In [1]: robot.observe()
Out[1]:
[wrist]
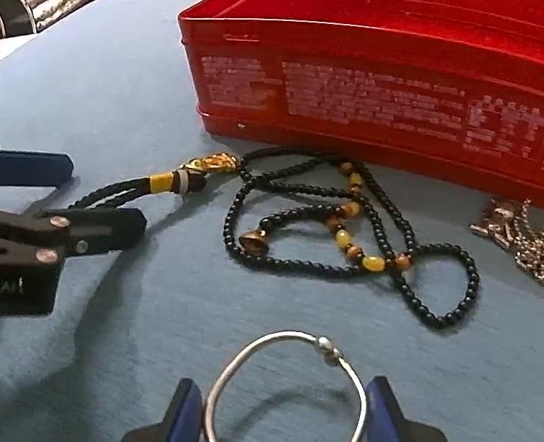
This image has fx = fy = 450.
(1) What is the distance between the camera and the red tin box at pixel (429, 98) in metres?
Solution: 0.172 metres from the camera.
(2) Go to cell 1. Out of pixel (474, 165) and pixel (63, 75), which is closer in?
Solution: Going with pixel (474, 165).
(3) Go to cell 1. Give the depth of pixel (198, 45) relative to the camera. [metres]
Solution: The depth is 0.206 metres.
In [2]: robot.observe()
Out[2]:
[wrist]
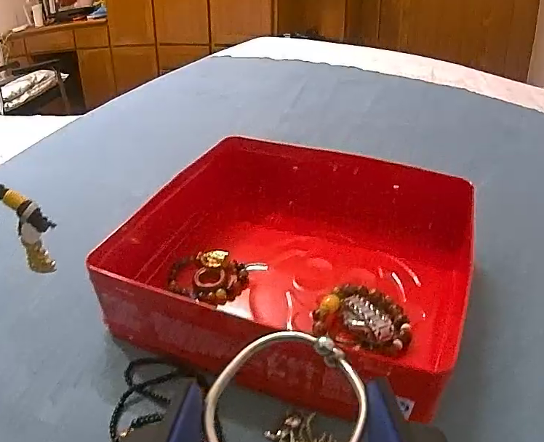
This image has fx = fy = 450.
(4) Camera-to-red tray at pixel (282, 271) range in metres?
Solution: Roughly 0.380 metres from the viewpoint.
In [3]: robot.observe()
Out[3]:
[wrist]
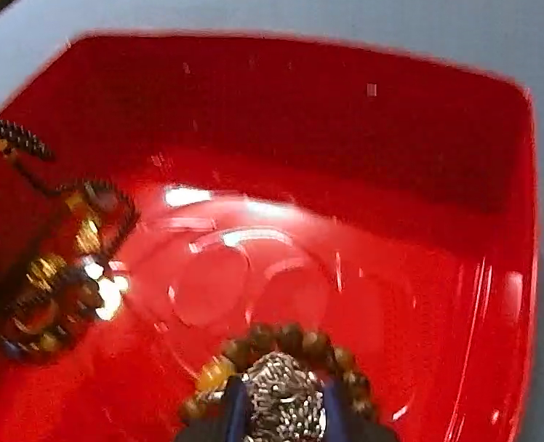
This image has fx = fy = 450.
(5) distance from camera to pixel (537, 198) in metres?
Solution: 0.132 metres, roughly.
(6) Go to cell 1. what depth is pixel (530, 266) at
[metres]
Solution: The depth is 0.152 metres.
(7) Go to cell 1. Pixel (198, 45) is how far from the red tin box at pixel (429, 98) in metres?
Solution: ~0.111 metres
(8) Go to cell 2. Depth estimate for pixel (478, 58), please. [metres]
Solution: 2.293 metres, roughly.
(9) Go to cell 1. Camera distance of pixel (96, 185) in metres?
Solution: Close to 0.225 metres.
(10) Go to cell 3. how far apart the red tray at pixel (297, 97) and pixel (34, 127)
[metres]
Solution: That's roughly 0.146 metres.
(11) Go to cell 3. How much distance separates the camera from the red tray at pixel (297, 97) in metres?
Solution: Maybe 0.231 metres.
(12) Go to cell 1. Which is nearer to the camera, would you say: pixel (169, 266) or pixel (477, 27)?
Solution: Looks like pixel (169, 266).
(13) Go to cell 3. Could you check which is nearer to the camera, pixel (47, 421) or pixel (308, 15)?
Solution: Pixel (47, 421) is nearer.
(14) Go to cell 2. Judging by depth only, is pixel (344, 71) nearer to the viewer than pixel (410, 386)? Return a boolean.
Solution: false
